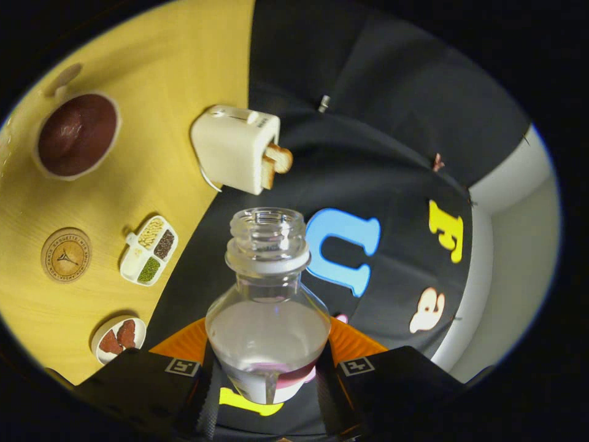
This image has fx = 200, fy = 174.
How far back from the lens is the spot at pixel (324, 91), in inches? 32.3 in
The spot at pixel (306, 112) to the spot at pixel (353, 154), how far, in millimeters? 348 mm
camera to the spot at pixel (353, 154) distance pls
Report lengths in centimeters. 89.5 cm
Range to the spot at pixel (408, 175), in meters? 0.933 m
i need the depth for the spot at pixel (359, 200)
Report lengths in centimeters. 80.7 cm
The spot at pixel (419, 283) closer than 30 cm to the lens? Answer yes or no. No
